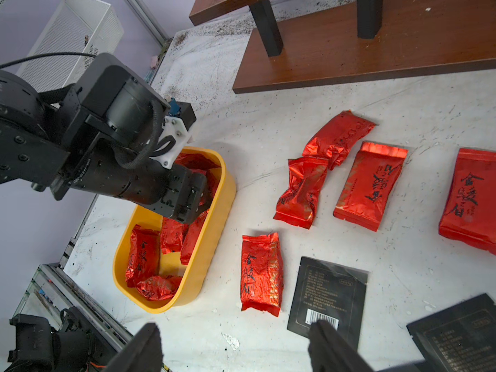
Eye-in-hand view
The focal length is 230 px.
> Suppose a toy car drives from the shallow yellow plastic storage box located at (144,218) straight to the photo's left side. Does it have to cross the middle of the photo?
no
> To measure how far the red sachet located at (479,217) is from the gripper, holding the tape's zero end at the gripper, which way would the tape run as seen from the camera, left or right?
right
